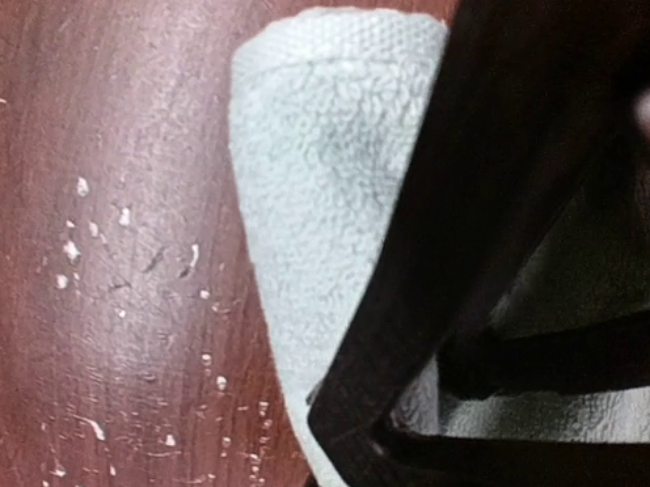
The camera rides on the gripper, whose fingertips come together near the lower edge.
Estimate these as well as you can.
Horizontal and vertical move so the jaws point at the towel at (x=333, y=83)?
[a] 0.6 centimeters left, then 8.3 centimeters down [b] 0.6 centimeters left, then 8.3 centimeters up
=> [b] 0.6 centimeters left, then 8.3 centimeters up
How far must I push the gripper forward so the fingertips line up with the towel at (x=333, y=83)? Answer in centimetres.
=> 1.2 centimeters
